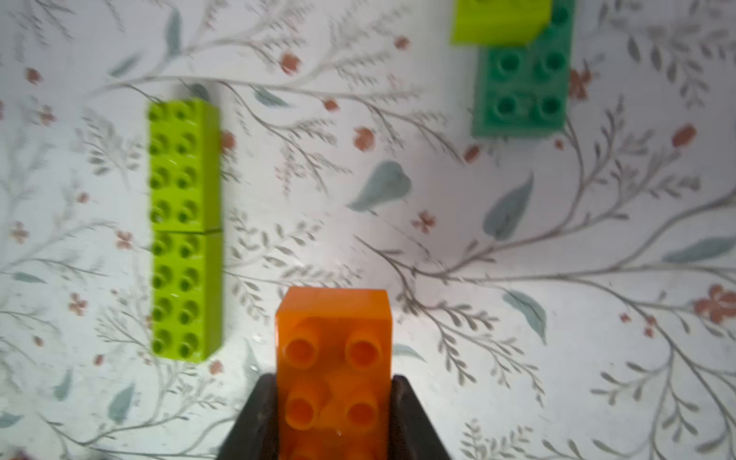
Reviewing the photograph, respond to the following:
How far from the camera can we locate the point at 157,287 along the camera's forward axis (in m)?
0.159

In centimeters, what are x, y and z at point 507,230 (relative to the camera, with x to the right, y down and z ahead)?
(6.6, 0.0, 16.0)

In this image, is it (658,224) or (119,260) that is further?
(119,260)

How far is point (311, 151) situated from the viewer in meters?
0.166

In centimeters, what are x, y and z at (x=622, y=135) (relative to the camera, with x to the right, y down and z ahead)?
(11.2, -4.0, 15.3)

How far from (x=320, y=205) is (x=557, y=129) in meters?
0.110

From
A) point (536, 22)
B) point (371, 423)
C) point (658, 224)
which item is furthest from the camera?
point (658, 224)

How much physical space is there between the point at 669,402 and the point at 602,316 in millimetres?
44

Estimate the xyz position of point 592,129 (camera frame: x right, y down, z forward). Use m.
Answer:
(0.101, -0.043, 0.153)

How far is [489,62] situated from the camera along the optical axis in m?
0.135

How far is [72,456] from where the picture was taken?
19.7 centimetres

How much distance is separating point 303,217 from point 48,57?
196 mm

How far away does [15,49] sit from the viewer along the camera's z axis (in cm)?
17.8

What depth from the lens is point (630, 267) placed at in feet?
0.515

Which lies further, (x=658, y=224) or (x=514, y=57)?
(x=658, y=224)

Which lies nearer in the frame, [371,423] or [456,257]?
[371,423]

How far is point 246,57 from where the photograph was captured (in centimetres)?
16.5

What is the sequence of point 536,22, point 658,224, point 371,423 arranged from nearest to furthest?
point 371,423 → point 536,22 → point 658,224

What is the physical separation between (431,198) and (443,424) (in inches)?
4.26

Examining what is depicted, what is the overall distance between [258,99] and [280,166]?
0.120 ft

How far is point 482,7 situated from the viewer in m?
0.116

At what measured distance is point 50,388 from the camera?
0.639 feet

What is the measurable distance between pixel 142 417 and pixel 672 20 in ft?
1.112
